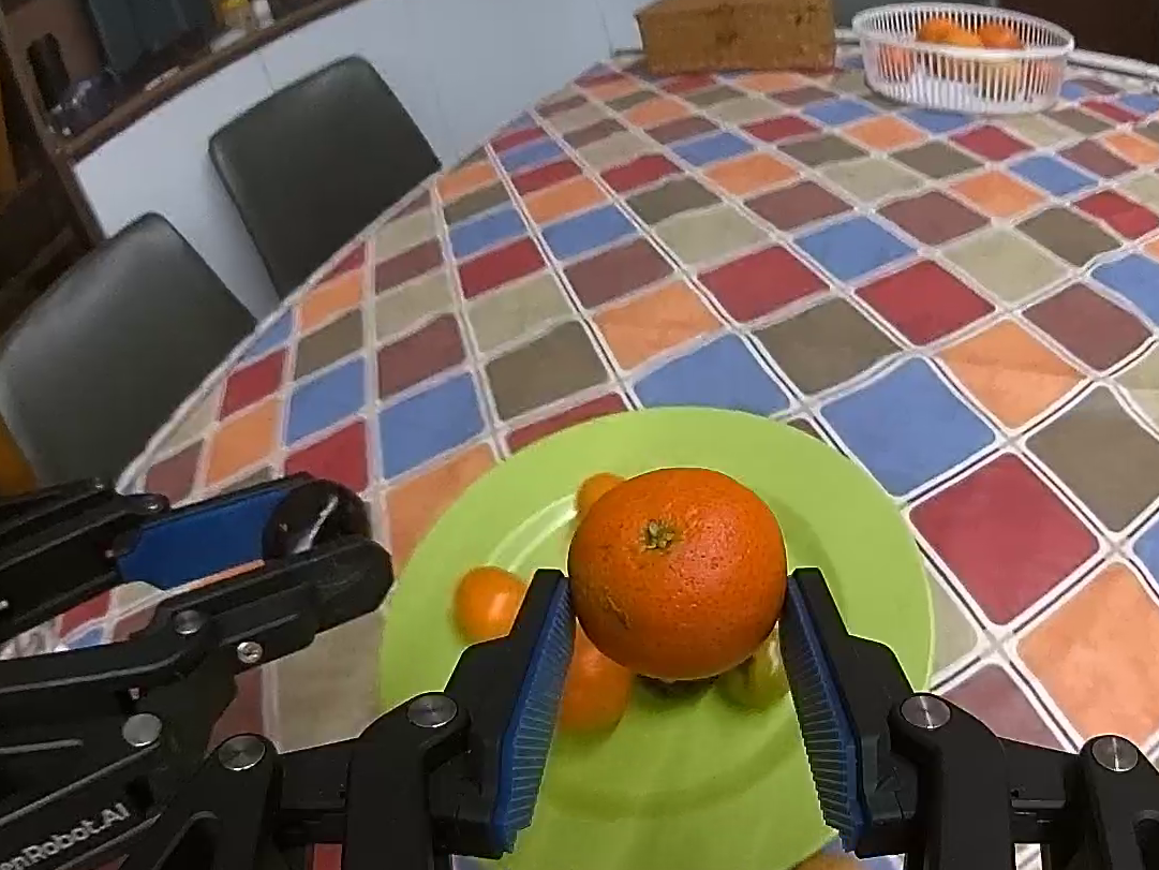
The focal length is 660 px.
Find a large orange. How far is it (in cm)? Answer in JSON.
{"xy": [675, 566], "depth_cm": 11.1}
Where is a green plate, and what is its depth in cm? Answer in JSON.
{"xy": [694, 804], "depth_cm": 19.5}
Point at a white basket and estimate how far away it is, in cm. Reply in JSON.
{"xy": [902, 68], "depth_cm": 63.1}
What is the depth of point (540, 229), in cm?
53.5
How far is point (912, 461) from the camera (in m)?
0.296
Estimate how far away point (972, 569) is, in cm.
25.0
